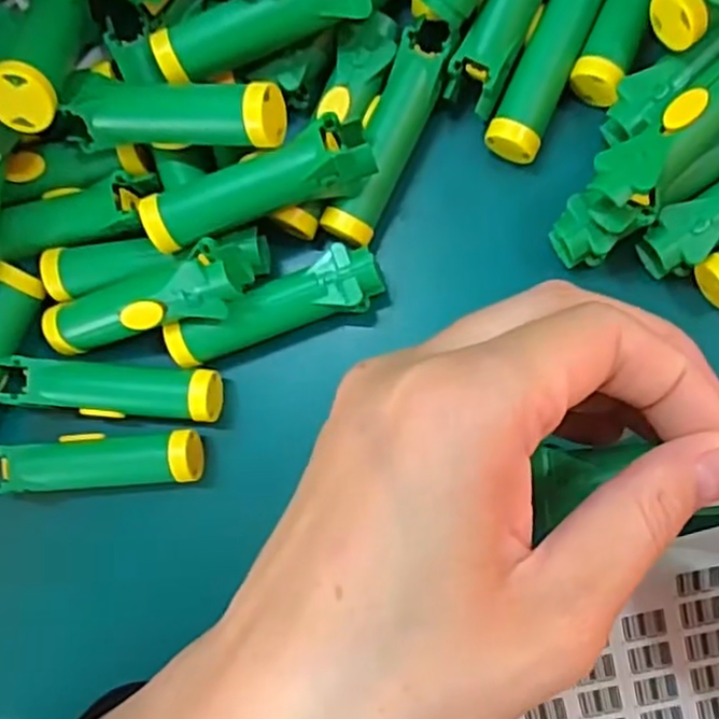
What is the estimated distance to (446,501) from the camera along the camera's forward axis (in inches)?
4.76

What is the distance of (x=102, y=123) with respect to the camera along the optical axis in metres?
0.270

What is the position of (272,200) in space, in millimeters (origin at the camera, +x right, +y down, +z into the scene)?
(-28, -52, 257)

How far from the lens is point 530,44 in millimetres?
266

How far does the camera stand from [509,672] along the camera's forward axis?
0.400 feet

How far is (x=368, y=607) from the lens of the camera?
0.123m

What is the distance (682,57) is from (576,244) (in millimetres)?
71

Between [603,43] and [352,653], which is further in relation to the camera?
[603,43]

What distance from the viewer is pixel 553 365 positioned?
13.3 centimetres

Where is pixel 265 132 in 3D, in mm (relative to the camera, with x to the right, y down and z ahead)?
(-29, -72, 249)

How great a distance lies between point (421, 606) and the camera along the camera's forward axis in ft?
0.396

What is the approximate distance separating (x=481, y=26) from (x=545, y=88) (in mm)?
30

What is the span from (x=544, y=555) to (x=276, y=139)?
0.174 meters

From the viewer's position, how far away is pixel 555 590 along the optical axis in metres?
0.128

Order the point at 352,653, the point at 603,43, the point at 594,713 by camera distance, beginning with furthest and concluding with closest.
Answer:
the point at 603,43, the point at 594,713, the point at 352,653

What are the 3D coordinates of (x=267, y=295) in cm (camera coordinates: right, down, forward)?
(-3.2, -2.1, 26.8)

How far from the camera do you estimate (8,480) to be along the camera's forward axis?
0.272 meters

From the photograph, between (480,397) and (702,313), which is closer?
(480,397)

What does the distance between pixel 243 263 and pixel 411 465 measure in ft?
0.510

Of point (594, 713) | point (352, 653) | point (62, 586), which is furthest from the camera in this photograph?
point (62, 586)

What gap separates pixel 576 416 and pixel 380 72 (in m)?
0.152

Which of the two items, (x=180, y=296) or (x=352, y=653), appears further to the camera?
(x=180, y=296)

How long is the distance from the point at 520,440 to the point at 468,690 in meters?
0.046
